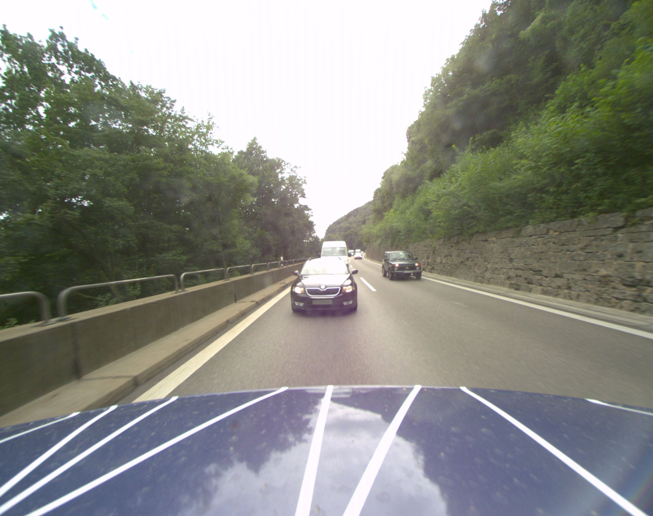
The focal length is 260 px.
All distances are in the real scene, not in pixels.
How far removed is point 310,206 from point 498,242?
32928mm

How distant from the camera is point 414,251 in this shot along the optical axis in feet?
71.9

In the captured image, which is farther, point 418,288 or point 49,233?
point 418,288

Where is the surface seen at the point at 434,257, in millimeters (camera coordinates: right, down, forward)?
(7140, -64, 16986)

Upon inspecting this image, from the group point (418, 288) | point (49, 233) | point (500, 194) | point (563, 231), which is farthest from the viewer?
point (418, 288)

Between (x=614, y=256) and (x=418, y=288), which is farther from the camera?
(x=418, y=288)

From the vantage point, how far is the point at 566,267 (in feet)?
23.1

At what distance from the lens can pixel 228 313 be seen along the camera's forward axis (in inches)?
288

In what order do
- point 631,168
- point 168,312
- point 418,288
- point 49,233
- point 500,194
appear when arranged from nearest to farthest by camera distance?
1. point 168,312
2. point 631,168
3. point 49,233
4. point 500,194
5. point 418,288

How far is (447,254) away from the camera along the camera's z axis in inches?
585

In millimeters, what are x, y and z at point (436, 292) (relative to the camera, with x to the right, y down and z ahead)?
(4537, 1410, 10573)

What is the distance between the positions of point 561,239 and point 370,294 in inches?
249

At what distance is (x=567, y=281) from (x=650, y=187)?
8.68 feet

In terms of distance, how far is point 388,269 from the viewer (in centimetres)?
1560

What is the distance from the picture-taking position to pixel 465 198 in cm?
1397

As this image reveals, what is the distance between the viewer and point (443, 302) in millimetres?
8495

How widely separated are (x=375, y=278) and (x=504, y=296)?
839 centimetres

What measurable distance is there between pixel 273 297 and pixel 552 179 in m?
9.92

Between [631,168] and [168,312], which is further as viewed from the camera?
[631,168]

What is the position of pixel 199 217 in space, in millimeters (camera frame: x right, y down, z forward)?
(-9268, -2992, 19173)

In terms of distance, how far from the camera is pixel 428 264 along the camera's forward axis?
17864 millimetres

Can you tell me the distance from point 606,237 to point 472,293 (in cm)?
448

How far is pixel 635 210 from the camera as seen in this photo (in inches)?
221
